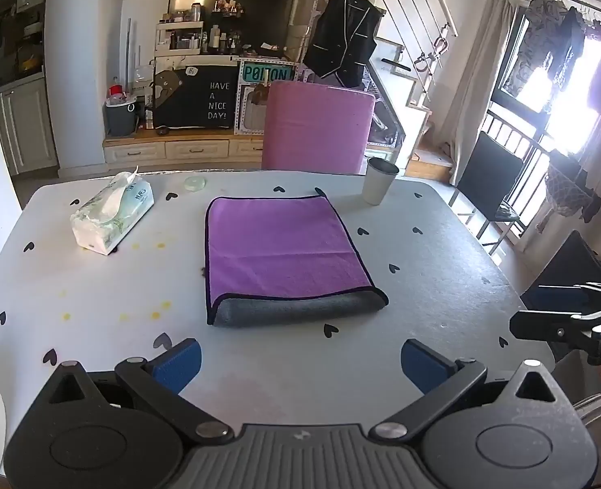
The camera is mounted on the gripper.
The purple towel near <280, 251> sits 56 centimeters from the camera.
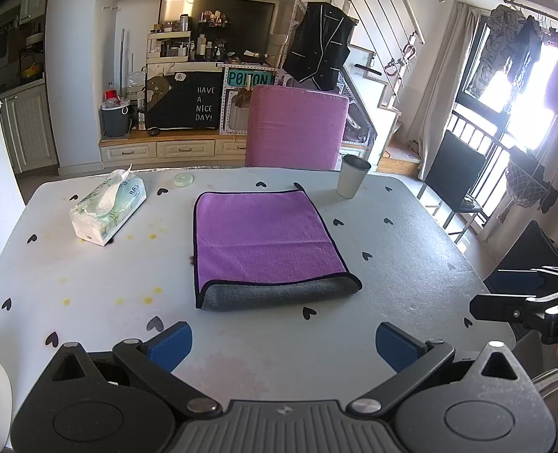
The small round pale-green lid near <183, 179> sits 67 centimeters from the camera.
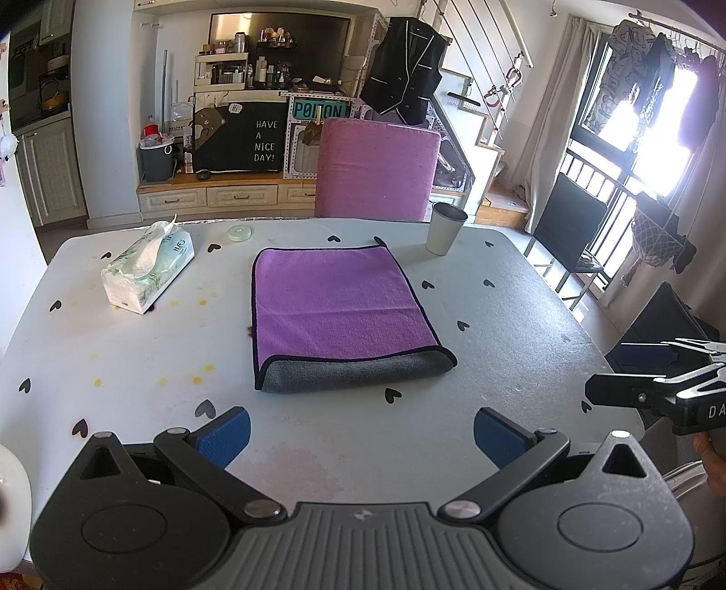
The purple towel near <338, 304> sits 56 centimeters from the camera.
